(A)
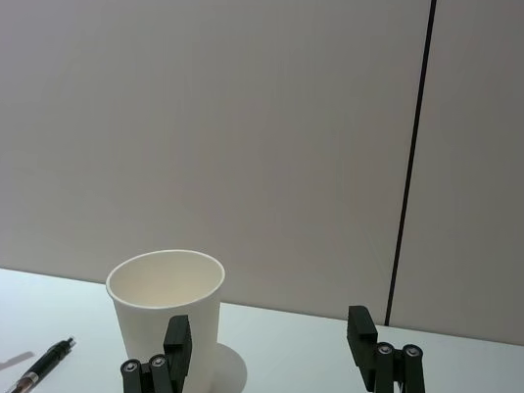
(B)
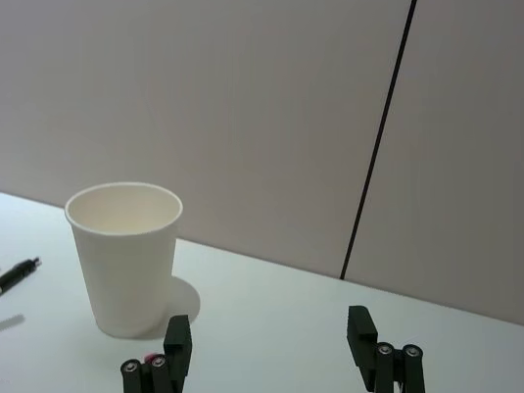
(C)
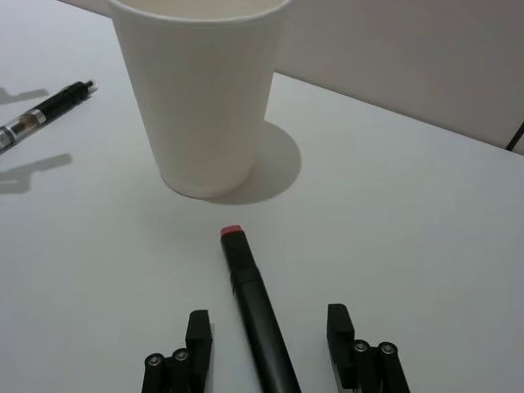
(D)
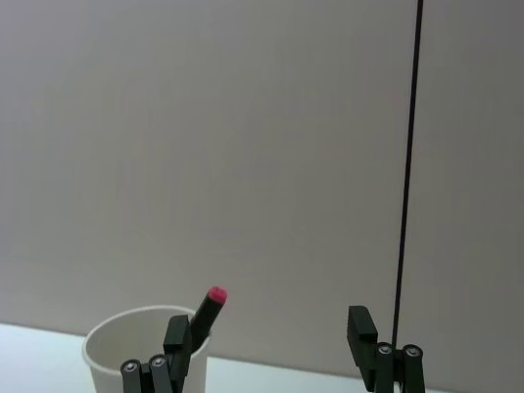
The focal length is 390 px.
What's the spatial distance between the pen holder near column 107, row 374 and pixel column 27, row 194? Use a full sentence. The straight-line distance between the pen holder near column 107, row 374 and pixel column 27, row 194 is 30.7 cm.
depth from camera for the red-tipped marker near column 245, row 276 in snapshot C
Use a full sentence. The camera is separated from the red-tipped marker near column 245, row 276 in snapshot C by 19.4 cm.
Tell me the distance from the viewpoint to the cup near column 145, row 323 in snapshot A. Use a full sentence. Seen from the camera, the cup near column 145, row 323 in snapshot A lies at a depth of 25.9 cm.
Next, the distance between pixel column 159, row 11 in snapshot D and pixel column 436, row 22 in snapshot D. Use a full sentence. Taking depth into account, pixel column 159, row 11 in snapshot D and pixel column 436, row 22 in snapshot D are 24.7 cm apart.
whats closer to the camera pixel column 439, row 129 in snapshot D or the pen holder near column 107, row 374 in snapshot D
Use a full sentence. Out of pixel column 439, row 129 in snapshot D and the pen holder near column 107, row 374 in snapshot D, closest to the camera is the pen holder near column 107, row 374 in snapshot D.
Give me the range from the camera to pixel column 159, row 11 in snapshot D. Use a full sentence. The distance between the camera and pixel column 159, row 11 in snapshot D comes out to 36.8 cm.
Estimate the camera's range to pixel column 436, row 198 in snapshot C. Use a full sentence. From where the picture was taken, pixel column 436, row 198 in snapshot C is about 26.1 cm away.
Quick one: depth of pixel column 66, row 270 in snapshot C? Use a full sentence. The distance from the camera to pixel column 66, row 270 in snapshot C is 20.6 cm.
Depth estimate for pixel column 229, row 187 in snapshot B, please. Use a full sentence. The camera is separated from pixel column 229, row 187 in snapshot B by 44.2 cm.
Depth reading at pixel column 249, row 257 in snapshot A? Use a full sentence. The estimated depth of pixel column 249, row 257 in snapshot A from the camera is 44.1 cm.
